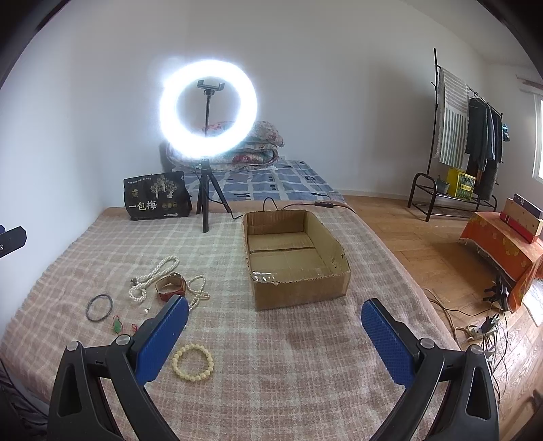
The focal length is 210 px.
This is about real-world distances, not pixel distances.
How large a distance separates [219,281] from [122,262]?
0.866 ft

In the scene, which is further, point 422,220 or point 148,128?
point 422,220

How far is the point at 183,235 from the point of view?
52.9cm

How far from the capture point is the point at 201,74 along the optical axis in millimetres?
385

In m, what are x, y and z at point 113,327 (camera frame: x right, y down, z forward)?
(-0.275, 0.159, 0.257)

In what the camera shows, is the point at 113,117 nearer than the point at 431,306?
No

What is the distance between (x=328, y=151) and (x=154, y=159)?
1.399 m

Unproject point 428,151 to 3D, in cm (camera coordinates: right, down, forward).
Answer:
(168.3, -91.4, 166.8)

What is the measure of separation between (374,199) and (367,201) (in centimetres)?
13.2

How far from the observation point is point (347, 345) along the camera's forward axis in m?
0.263

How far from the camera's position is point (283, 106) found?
148.8cm

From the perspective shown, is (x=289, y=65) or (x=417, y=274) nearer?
(x=417, y=274)

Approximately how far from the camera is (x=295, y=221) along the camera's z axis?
0.540 metres

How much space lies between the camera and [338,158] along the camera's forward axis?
5.700 ft

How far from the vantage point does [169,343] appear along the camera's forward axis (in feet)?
0.257

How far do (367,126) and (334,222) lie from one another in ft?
4.958

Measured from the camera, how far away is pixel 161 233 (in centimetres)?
53.6
